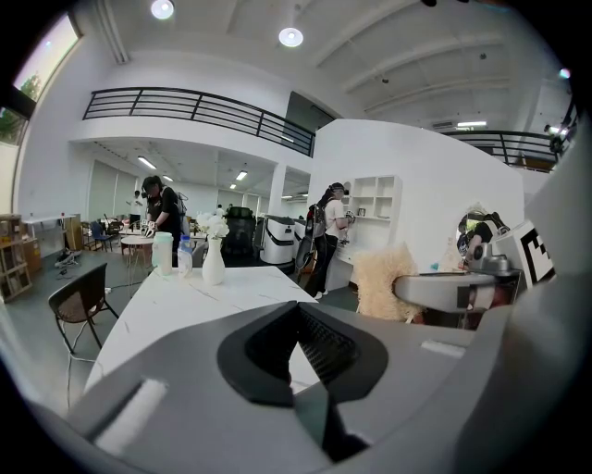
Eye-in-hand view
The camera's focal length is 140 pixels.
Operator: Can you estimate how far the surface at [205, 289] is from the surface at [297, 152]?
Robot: Close to 3.72 m.
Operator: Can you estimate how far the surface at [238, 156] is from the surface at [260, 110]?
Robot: Close to 1.29 m.
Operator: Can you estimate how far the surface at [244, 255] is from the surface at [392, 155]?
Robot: Close to 2.83 m.
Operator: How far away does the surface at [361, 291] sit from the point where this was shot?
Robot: About 0.16 m.
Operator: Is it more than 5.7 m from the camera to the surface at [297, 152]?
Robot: No.
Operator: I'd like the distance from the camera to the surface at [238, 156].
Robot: Roughly 3.00 m.
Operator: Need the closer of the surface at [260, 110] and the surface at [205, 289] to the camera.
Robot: The surface at [205, 289] is nearer the lens.
